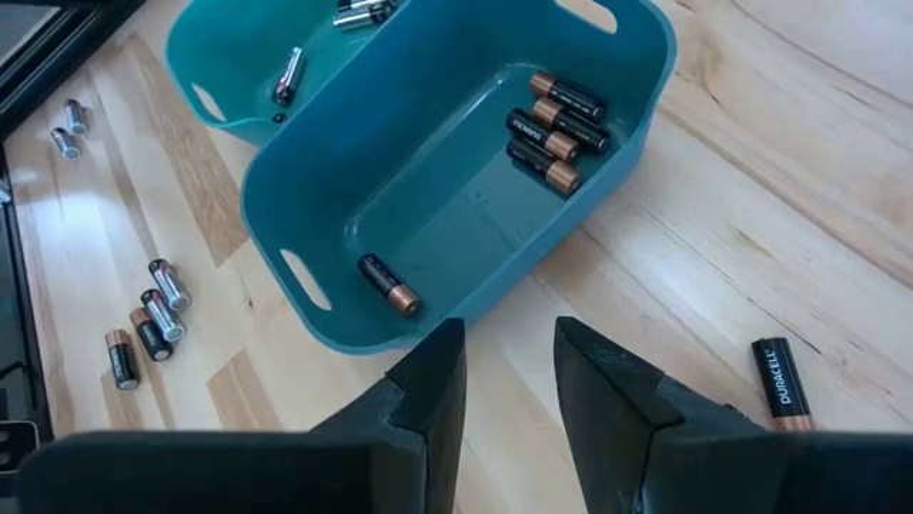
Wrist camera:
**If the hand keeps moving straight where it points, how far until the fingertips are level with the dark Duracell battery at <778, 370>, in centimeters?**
6.9 centimeters

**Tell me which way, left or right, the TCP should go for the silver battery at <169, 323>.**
left

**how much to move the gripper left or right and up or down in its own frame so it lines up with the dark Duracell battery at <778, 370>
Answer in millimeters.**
122 millimeters right, 54 millimeters down

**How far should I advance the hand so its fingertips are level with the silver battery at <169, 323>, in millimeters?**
203 millimeters

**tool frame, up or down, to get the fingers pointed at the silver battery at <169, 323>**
down

